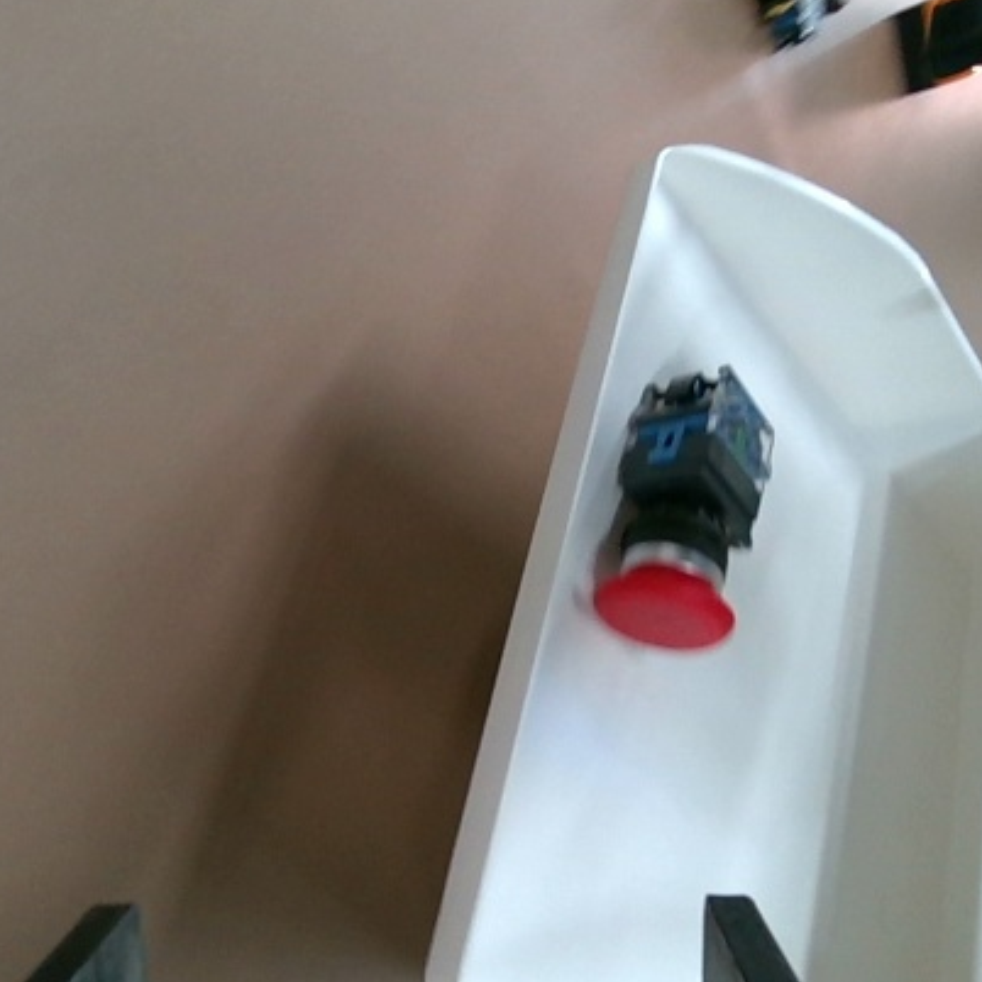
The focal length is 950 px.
> The button near (682, 506) — how much sideways and how much up or down to line up?
Right by 6.8 cm; up by 6.8 cm.
> how much further forward from the gripper tips to the button near (682, 506)
12.5 cm.
> How far should you strafe to line up with the drawer near (775, 775)?
Right by 11.6 cm.
